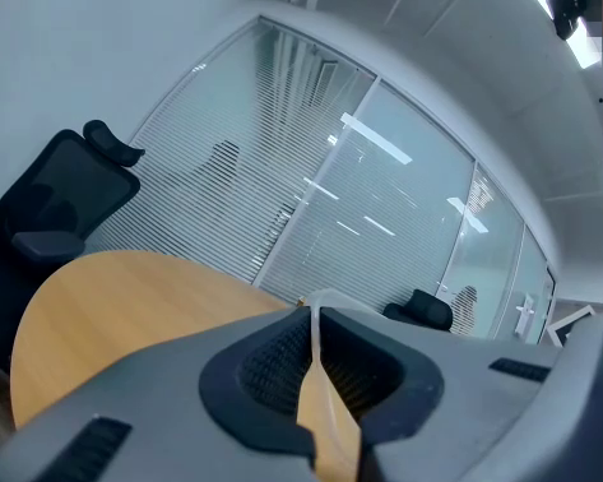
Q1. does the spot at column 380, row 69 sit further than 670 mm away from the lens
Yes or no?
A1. Yes

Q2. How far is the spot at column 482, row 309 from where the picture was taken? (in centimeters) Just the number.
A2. 126.2

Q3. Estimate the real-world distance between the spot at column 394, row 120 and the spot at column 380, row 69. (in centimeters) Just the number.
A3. 47.3

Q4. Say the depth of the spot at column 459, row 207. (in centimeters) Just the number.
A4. 118.6

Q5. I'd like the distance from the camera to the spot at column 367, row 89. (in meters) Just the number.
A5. 1.069

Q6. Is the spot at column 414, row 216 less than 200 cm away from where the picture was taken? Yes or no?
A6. Yes

